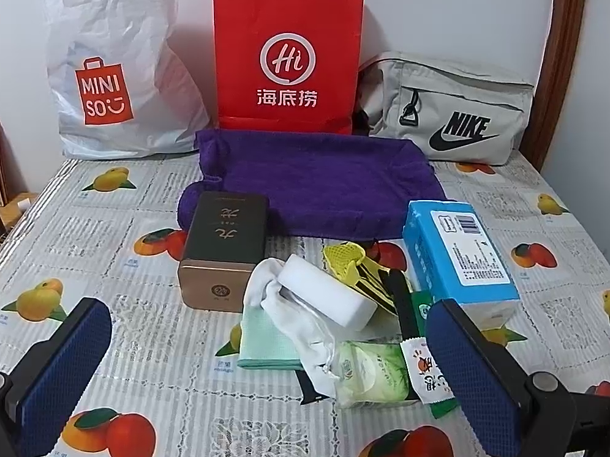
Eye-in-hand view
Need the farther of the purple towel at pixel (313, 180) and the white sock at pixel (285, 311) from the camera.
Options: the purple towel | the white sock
the purple towel
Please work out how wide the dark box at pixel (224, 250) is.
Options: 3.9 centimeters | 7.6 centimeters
7.6 centimeters
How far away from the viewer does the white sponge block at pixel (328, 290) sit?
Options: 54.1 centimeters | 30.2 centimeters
30.2 centimeters
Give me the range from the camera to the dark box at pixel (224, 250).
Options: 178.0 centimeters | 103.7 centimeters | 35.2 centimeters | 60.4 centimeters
35.2 centimeters
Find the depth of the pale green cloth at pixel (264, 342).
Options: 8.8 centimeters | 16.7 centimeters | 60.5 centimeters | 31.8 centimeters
31.8 centimeters
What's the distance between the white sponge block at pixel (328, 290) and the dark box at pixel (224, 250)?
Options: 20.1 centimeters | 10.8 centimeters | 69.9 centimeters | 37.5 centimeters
10.8 centimeters
